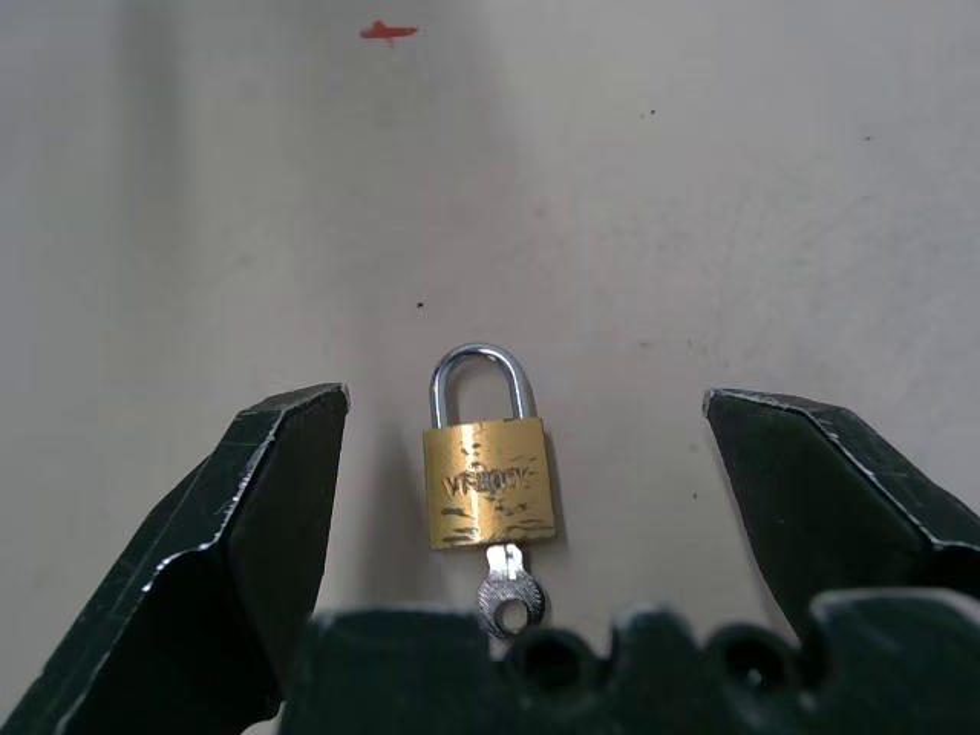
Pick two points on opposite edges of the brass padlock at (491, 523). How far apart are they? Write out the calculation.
Physical span ~ 5.2 cm
Edge pixels: (481, 343), (498, 636)
Span in the image = sqrt((498 - 481)**2 + (636 - 343)**2) = 293 px
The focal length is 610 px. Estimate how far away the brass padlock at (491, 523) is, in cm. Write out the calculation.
Depth = focal length * physical span / span in the image = 610 * 5.2 / 293 = 10.8 cm
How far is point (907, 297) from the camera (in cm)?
11.7
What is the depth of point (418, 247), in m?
0.129
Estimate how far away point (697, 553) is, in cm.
10.0
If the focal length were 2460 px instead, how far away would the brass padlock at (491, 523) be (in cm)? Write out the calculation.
Depth = focal length * physical span / span in the image = 2460 * 5.2 / 293 = 43.7 cm
